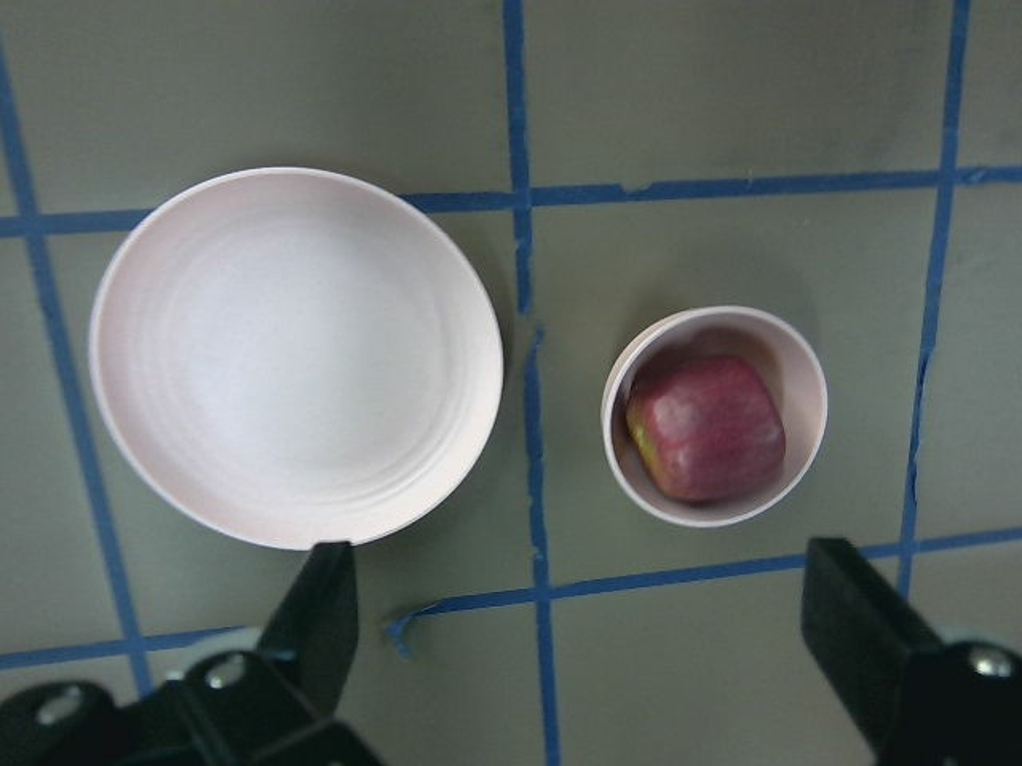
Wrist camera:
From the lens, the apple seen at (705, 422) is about 368 mm away.
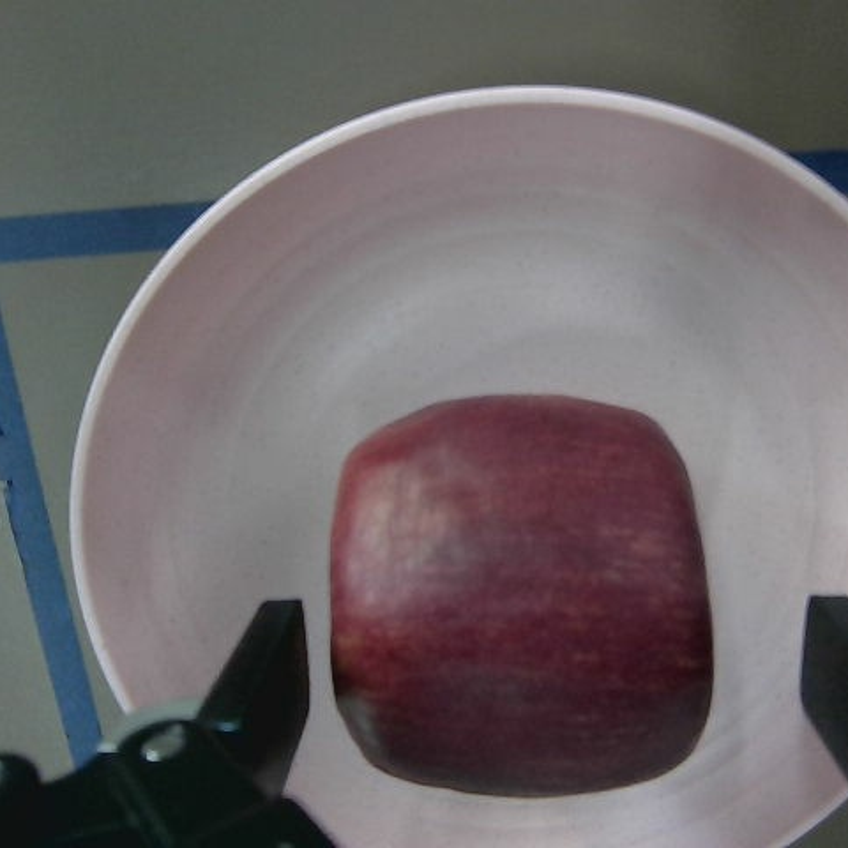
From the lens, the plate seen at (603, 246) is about 180 mm away.
